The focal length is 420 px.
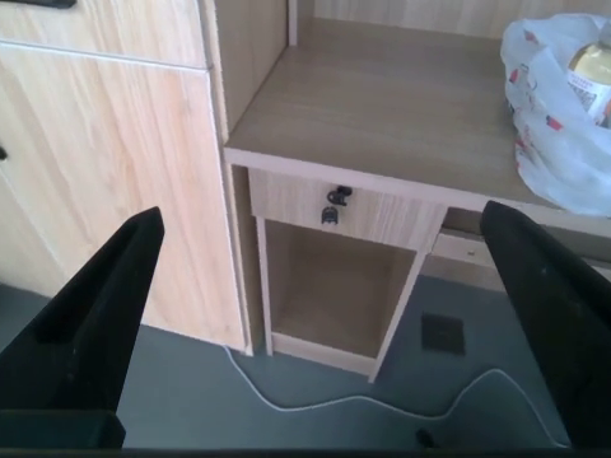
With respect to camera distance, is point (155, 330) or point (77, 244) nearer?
point (77, 244)

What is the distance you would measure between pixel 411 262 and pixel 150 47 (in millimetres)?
511

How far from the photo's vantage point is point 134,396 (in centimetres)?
98.3

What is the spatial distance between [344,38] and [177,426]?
918 millimetres

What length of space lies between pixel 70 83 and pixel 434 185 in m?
0.505

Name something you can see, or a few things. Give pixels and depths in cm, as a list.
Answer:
- bag (587, 140): 48.3 cm

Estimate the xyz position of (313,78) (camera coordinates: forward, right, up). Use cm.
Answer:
(70.2, 1.2, 25.1)

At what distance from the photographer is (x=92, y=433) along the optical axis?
6.3 cm

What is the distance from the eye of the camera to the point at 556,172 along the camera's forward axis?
0.521 metres

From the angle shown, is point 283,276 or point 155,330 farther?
point 155,330

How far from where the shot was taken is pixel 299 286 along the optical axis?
1079mm

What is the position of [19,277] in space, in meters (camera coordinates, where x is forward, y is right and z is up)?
(1.013, -0.731, -0.125)

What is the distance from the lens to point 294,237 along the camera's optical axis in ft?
3.176

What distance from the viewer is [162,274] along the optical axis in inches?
33.00

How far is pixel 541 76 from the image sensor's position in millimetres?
525

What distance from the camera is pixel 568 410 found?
0.308 feet

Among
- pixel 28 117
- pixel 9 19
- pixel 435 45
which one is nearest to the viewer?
pixel 9 19

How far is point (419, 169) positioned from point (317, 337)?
1.861 ft
